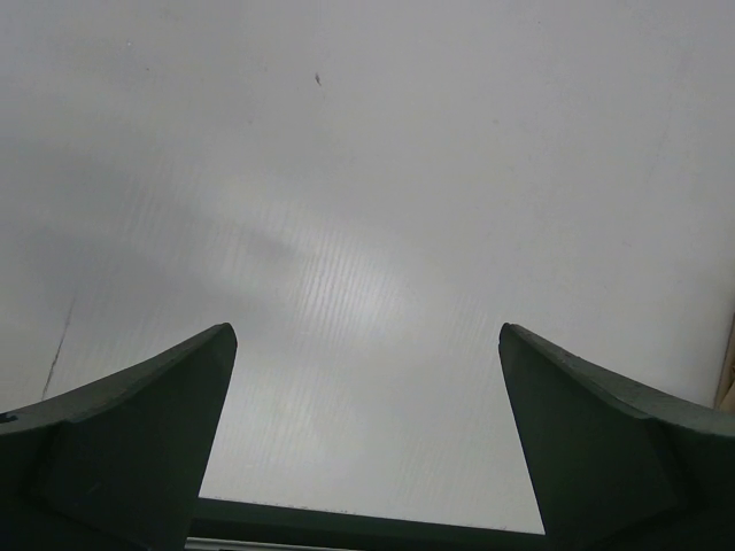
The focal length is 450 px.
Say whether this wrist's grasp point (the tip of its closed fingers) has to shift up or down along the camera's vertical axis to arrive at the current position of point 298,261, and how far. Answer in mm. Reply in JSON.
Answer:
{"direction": "up", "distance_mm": 33}

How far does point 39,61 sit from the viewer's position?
8.98 inches

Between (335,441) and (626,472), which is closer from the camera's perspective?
(626,472)

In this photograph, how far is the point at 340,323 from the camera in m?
0.30

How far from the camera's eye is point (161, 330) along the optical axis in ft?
0.86

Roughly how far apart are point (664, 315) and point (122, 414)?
462 millimetres

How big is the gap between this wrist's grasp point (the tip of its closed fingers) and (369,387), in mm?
171

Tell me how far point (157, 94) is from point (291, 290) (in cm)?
13.4

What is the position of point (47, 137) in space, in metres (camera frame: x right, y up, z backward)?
(-0.163, 0.078, -0.233)

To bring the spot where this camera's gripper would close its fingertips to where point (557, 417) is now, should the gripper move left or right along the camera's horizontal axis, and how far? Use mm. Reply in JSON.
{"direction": "right", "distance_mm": 47}

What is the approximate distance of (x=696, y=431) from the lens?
0.201ft

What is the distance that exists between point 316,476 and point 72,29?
0.30 metres

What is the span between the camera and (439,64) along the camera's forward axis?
0.30 m

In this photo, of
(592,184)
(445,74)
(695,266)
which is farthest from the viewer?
(695,266)

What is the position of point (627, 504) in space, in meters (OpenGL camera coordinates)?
(0.045, -0.037, -0.074)

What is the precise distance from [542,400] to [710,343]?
1.479 feet

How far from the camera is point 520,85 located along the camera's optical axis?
0.32 m

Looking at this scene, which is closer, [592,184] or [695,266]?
[592,184]

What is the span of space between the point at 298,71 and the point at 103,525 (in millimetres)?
257

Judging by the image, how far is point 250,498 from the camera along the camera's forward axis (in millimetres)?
294

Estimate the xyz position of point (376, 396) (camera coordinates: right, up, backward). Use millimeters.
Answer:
(10, -78, -315)

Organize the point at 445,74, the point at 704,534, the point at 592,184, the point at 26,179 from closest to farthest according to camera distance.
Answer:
the point at 704,534 < the point at 26,179 < the point at 445,74 < the point at 592,184

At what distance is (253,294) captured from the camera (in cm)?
27.7

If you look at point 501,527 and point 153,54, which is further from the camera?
point 501,527

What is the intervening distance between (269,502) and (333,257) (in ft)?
0.55

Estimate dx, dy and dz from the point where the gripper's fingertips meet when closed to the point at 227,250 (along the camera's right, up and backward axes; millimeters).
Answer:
(-78, 38, -120)

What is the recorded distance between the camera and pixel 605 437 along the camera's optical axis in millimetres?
81
